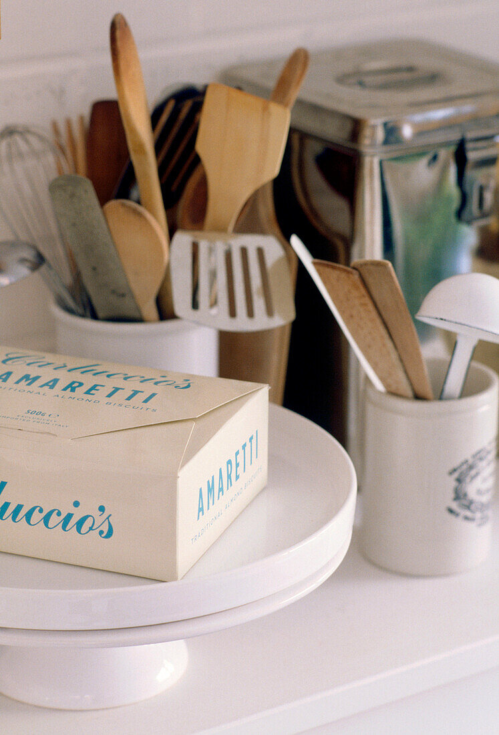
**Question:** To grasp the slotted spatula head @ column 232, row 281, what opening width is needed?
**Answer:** ~89 millimetres.

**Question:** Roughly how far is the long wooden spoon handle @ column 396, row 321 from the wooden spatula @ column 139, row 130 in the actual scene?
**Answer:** ~221 millimetres.

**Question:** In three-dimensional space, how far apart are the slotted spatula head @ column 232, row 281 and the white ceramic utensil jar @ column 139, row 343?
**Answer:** ~79 millimetres.

